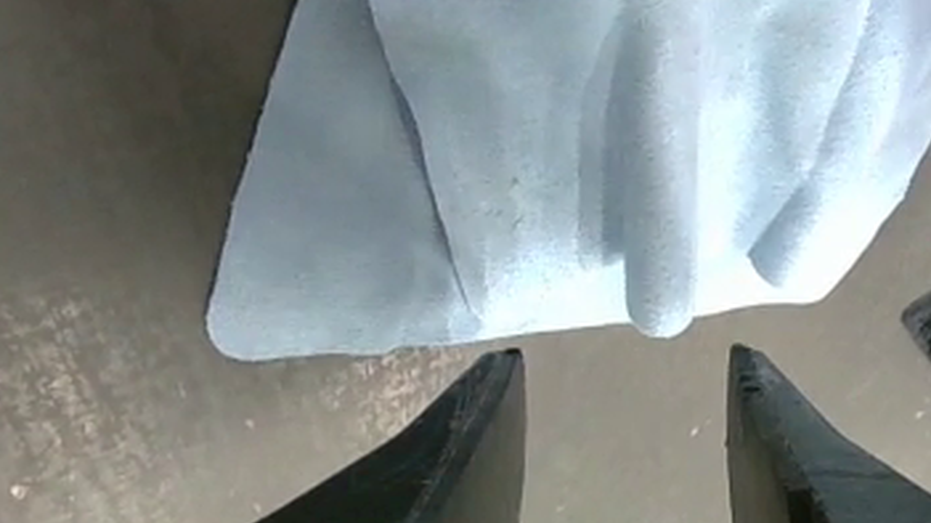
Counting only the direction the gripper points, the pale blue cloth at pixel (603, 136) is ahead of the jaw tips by 2.5 centimeters.
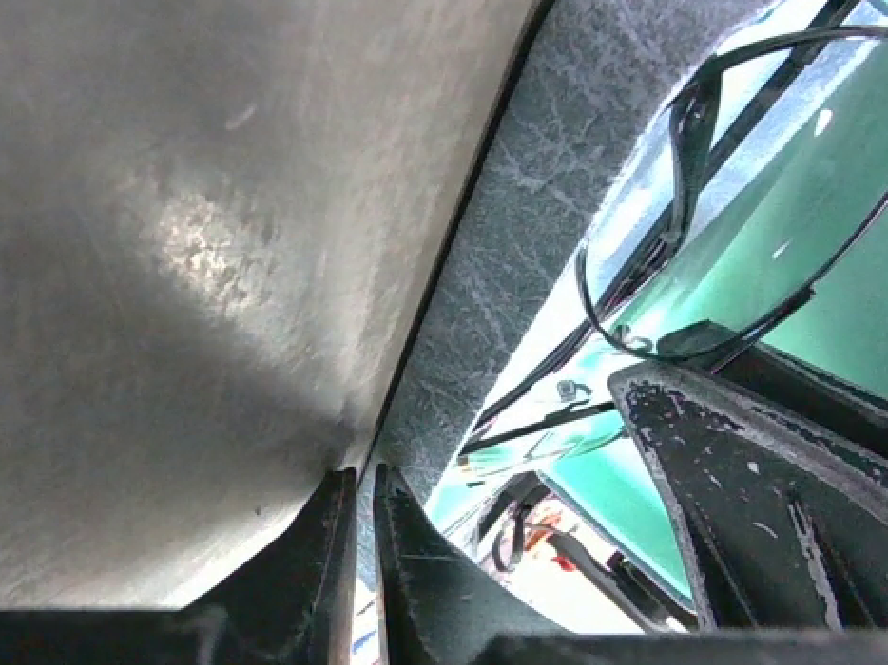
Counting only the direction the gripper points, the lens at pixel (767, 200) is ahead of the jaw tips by 3.7 centimeters.
